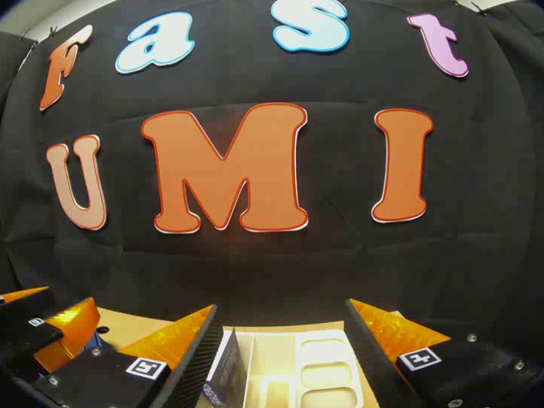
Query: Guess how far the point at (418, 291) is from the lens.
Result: Around 23.2 inches
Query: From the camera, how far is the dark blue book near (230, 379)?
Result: Around 12.7 inches
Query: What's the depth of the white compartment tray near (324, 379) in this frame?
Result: Around 12.4 inches
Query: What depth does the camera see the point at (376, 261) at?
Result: Around 22.1 inches
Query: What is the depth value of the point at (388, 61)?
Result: Around 17.0 inches
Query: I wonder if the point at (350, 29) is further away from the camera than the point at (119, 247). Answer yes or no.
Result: No
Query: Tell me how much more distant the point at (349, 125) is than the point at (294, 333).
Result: Around 2.5 inches
